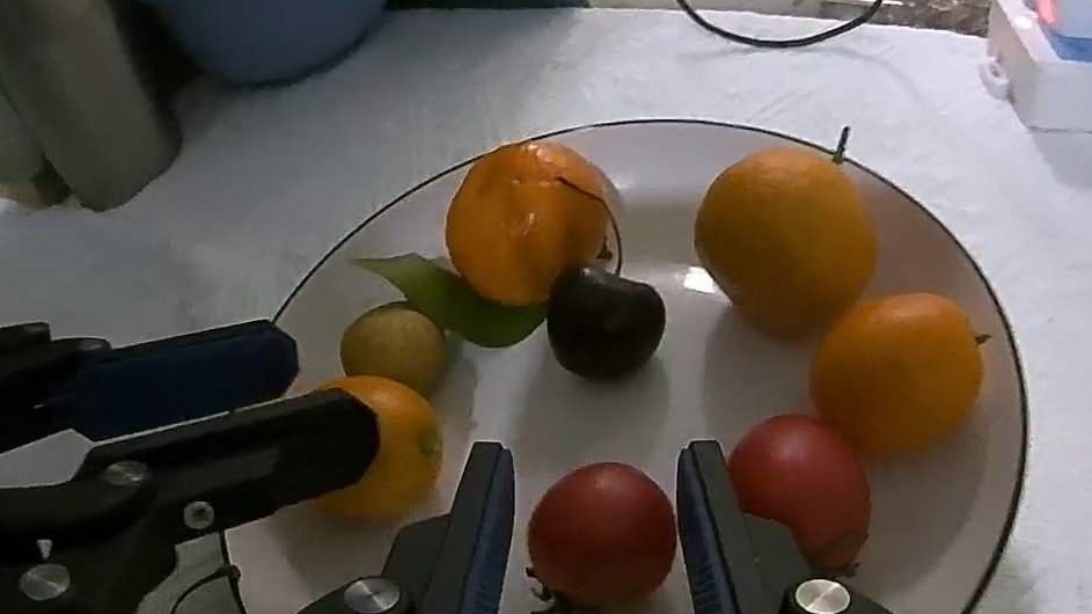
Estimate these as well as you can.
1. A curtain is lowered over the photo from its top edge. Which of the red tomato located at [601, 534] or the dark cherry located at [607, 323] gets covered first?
the dark cherry
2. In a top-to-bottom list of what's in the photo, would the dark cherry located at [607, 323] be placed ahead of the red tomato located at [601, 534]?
yes
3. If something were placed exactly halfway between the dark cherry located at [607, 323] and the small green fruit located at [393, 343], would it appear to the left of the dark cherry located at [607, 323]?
yes
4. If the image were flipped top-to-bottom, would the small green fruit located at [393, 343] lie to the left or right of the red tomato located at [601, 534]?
left
